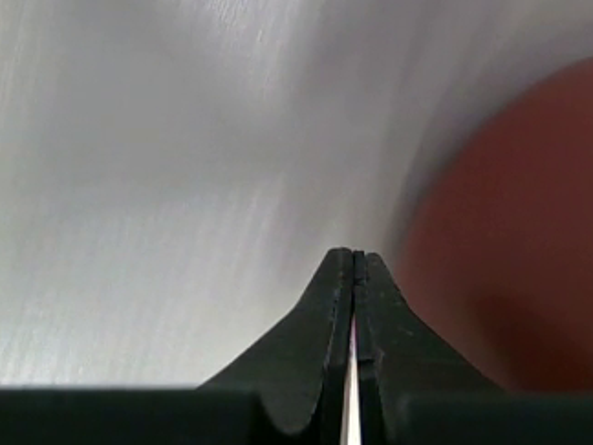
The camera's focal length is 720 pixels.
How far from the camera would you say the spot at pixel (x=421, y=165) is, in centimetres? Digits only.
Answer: 17.8
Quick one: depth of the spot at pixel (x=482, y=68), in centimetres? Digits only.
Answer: 17.0
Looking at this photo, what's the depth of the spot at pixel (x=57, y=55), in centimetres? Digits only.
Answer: 13.4
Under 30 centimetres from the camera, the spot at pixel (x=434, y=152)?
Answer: yes
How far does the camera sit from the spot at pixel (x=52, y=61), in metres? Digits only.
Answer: 0.134
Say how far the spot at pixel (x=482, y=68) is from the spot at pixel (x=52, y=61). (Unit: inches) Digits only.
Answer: 3.8
